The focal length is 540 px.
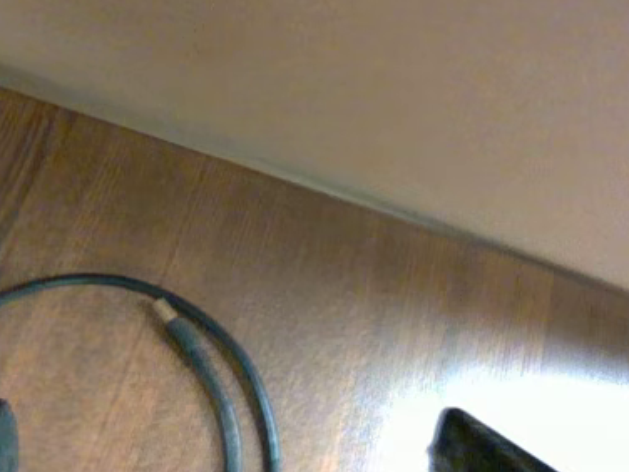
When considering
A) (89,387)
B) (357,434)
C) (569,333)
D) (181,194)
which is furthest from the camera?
(569,333)

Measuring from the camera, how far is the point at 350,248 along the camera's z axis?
30.8 centimetres

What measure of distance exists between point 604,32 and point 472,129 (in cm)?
6.2

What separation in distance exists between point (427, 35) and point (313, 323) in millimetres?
153

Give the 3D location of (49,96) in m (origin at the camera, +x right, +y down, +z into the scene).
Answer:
(-0.153, -0.081, 0.295)

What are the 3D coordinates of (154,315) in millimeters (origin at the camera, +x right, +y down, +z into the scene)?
(-83, 42, 274)

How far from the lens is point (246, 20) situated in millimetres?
215

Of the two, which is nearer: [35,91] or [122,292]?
[122,292]

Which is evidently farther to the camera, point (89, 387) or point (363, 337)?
point (363, 337)

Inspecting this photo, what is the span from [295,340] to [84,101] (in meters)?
0.18

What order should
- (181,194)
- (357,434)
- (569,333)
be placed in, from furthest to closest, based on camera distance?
1. (569,333)
2. (181,194)
3. (357,434)

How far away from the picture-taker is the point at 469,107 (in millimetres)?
227

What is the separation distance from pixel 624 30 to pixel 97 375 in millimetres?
254

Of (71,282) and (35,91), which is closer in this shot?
(71,282)

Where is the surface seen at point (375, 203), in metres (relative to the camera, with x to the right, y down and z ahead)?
(0.033, -0.018, 0.314)

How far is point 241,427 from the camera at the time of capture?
26.6cm

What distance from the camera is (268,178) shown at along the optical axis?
12.28 inches

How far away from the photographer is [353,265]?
30.5 cm

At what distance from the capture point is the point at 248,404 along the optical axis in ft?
0.89

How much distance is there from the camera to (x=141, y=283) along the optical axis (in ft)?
0.90

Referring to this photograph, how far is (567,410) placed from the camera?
0.999 ft

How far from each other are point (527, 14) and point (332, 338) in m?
0.17

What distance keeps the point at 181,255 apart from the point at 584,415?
0.746ft
